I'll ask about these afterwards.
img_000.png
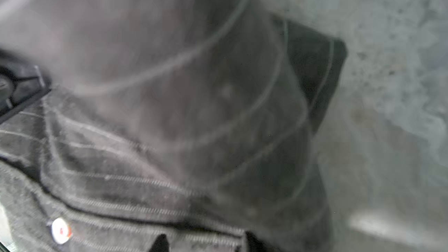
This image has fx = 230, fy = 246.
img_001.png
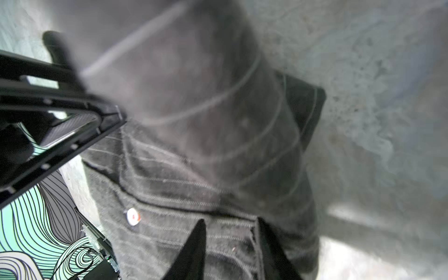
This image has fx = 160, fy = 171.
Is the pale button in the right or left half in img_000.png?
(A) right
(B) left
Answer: B
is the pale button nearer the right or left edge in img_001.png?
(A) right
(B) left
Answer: B
